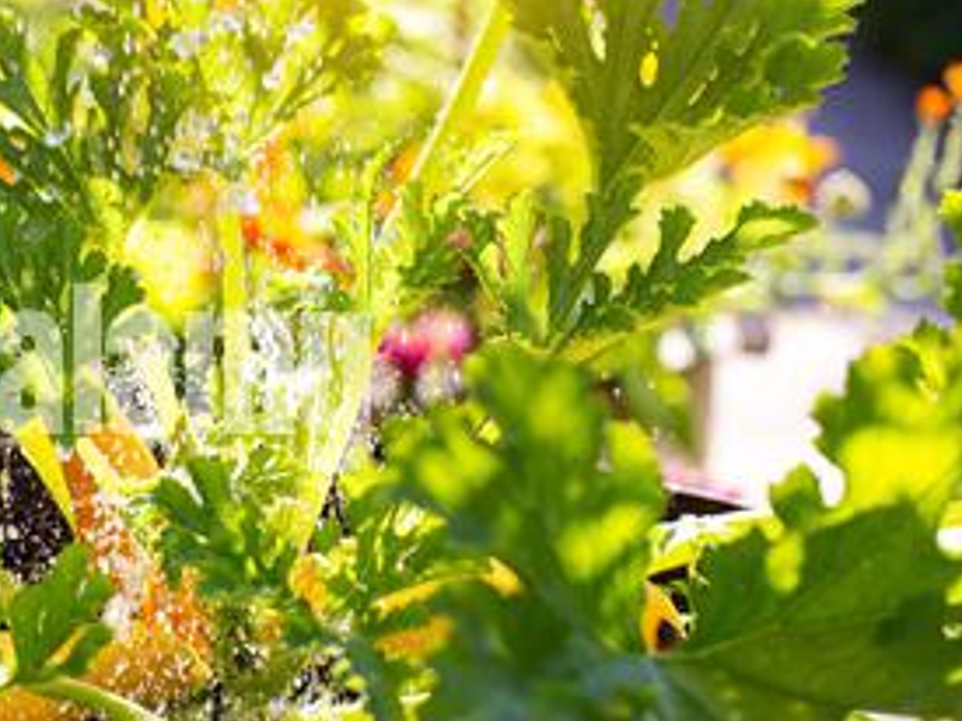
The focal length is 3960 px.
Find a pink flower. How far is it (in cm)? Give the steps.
Pixel: (428, 341)
Edge pixels: (383, 355), (474, 330)
Span in the image = sqrt((474 - 383)^2 + (355 - 330)^2) = 94 px
True span ≈ 7.4 cm
Depth = focal length * true span / span in the image = 3960 * 7.4 / 94 = 311.7 cm
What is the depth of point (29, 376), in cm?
185.9
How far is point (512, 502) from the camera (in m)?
1.582
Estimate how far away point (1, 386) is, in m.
1.850
